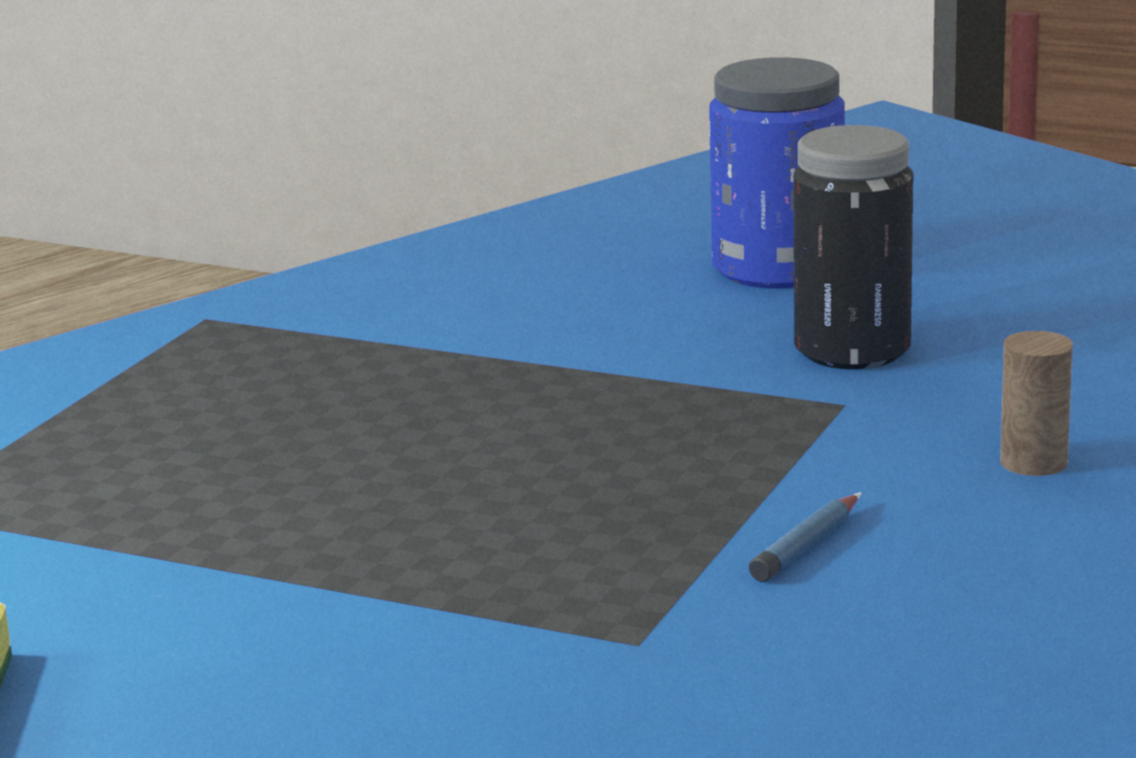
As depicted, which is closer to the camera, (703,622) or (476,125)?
(703,622)

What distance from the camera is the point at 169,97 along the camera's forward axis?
4.249 m

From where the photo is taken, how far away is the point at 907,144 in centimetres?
140.1

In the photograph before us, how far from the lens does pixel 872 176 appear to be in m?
1.385

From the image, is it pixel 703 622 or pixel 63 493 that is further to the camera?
pixel 63 493

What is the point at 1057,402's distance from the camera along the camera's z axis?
1.275 meters

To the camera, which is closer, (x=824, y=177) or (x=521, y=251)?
(x=824, y=177)

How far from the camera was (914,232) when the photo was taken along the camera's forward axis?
164.8cm

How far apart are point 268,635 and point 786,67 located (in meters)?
0.575

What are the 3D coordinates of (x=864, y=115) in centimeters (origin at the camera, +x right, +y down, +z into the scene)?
(22.7, -20.1, 190.0)

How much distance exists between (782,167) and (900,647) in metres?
0.470

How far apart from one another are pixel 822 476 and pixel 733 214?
0.293 metres

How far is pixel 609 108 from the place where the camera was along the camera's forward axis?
3881 mm

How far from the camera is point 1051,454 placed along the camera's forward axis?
1285 millimetres

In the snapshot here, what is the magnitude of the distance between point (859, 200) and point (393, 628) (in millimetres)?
396

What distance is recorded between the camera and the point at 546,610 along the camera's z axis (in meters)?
1.172

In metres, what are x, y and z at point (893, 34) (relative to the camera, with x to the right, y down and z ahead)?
(0.474, -0.503, 3.628)
